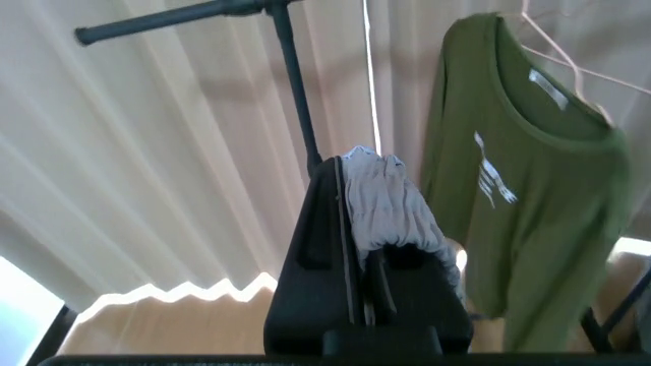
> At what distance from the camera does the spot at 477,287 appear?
73.0cm.
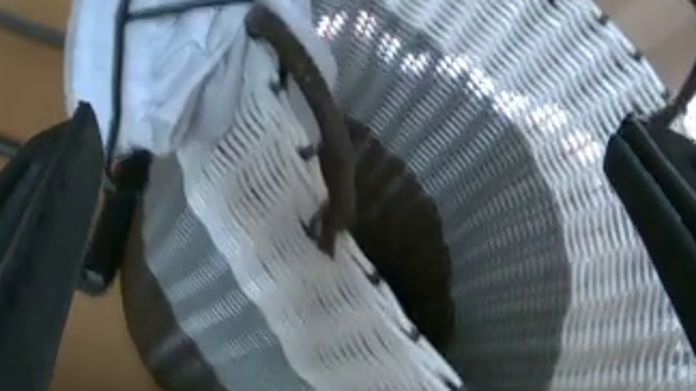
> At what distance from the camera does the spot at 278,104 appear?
38.5cm.
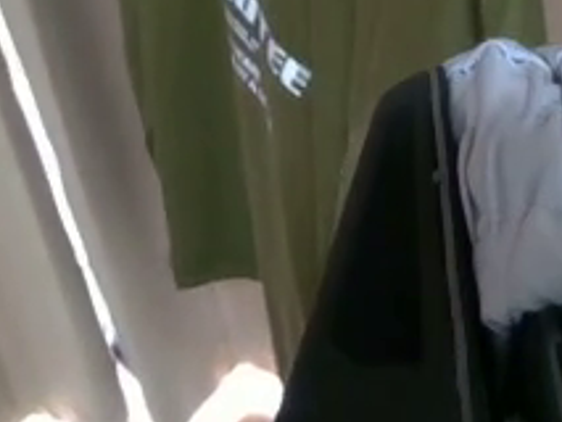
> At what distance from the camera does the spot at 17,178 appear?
81.6cm.
